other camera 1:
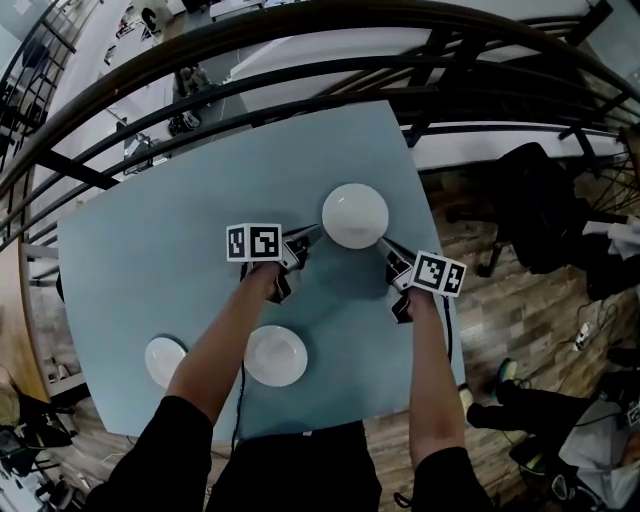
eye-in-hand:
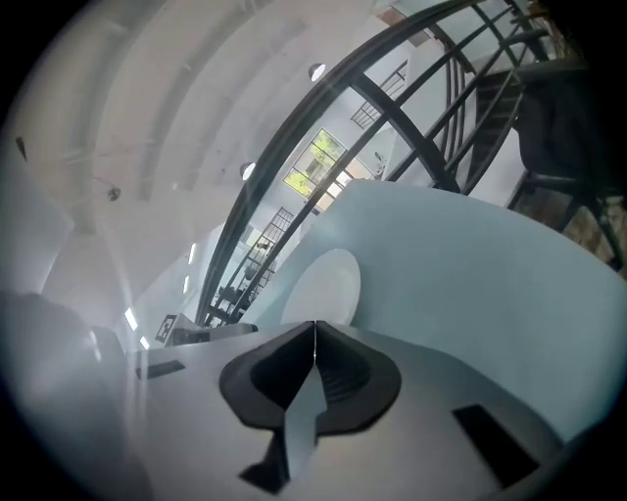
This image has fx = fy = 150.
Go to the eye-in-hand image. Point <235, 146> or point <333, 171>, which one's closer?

Point <333, 171>

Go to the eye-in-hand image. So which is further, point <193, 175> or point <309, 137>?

Point <309, 137>

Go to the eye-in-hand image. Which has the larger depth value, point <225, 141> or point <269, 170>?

Point <225, 141>

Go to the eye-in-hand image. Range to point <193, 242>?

Approximately 9.6ft

